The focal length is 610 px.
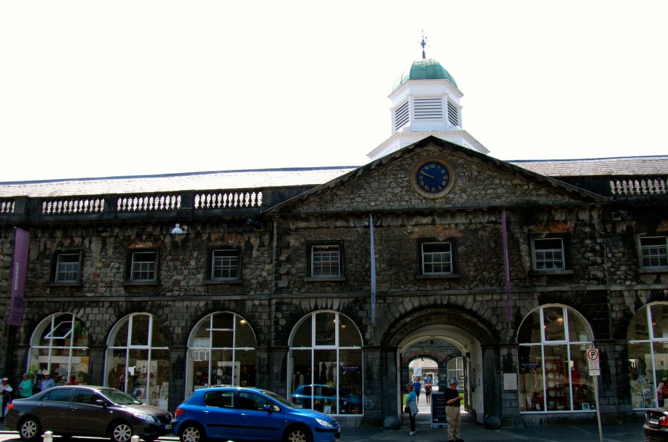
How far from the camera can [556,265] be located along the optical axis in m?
21.3

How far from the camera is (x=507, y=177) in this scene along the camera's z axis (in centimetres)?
2175

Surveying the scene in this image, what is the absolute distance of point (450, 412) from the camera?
17.0 meters

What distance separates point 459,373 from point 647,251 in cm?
3165

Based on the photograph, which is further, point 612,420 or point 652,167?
point 652,167

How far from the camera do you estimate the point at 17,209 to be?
79.3ft

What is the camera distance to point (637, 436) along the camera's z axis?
17719 millimetres

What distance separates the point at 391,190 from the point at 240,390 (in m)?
9.43

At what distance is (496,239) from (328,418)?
30.6 ft

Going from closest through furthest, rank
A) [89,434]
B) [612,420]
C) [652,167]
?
[89,434], [612,420], [652,167]

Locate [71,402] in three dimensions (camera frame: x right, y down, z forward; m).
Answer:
(-6.91, 4.77, 16.08)

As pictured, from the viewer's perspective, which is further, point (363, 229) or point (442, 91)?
point (442, 91)

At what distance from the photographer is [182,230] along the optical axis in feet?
74.2

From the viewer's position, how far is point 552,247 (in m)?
21.4

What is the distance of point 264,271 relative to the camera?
22250 millimetres

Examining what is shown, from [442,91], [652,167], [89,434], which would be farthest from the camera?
[442,91]

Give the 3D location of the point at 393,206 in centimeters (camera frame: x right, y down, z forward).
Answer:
(211, -51, 2184)

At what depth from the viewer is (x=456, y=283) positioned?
2116cm

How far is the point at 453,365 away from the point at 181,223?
33.2 metres

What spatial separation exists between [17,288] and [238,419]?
12.4 metres

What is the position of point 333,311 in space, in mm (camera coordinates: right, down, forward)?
(-12, 3176, 21547)

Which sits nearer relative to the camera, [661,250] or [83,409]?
[83,409]

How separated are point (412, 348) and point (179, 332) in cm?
2697
